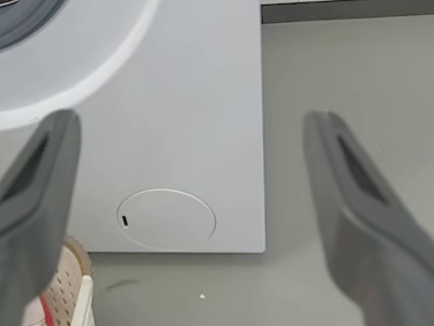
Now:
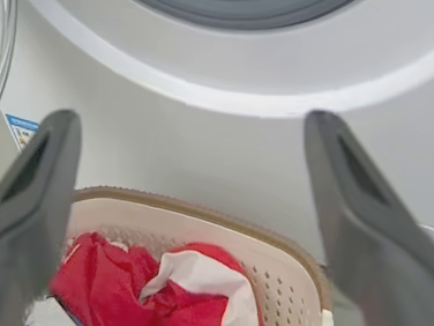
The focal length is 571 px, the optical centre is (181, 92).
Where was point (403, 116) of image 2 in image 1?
[112, 103]
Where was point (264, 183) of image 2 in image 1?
hidden
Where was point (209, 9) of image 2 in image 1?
out of view
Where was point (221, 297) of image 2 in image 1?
hidden
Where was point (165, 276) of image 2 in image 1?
out of view
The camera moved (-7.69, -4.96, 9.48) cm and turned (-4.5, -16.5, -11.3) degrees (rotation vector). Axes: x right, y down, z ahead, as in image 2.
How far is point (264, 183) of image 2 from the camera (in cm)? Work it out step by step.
Same point in image 1: hidden, so can't triangulate
Depth ≈ 57.1 cm
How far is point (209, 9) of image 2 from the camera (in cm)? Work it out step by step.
Same point in image 1: out of view, so can't triangulate
Depth ≈ 49.2 cm
